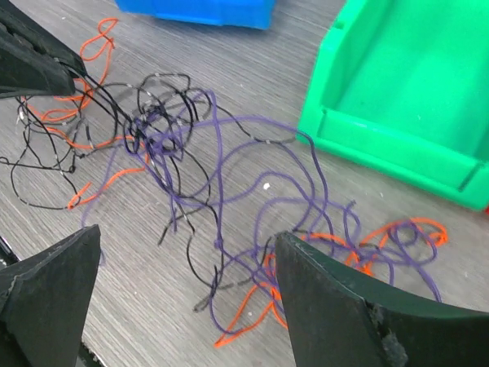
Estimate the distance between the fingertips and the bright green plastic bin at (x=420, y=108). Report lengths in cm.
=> 21.7 centimetres
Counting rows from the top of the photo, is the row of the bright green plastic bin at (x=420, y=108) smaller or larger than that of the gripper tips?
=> smaller
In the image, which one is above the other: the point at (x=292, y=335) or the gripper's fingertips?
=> the gripper's fingertips
